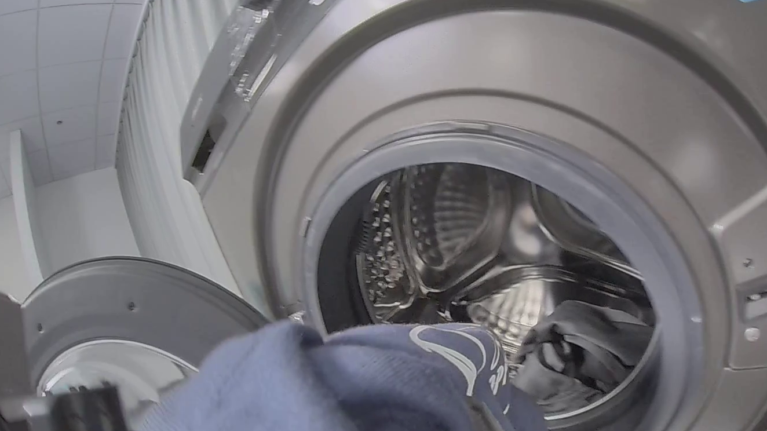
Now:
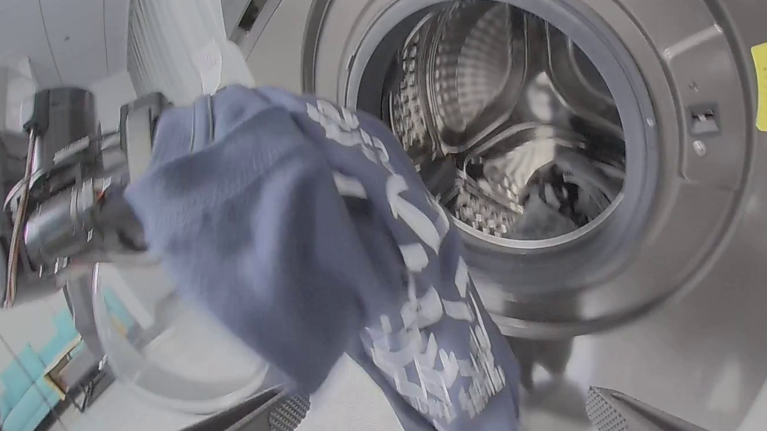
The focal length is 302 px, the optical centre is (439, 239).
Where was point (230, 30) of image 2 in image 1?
[185, 166]
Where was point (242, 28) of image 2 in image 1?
[195, 167]
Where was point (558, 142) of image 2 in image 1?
[547, 280]
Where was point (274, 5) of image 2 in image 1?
[225, 148]
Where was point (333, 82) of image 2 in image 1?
[289, 246]
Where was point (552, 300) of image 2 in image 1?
out of view
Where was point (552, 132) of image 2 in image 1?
[541, 270]
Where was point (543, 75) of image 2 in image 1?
[528, 209]
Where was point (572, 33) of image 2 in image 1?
[594, 212]
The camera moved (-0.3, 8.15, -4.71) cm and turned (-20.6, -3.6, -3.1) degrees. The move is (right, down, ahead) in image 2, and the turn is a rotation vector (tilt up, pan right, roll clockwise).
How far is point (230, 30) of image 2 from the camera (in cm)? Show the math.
Same point in image 1: (185, 166)
Lens distortion: too large to triangulate
Depth ≈ 32.3 cm
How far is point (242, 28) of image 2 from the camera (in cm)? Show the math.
Same point in image 1: (195, 167)
Lens distortion: too large to triangulate
Depth ≈ 31.8 cm
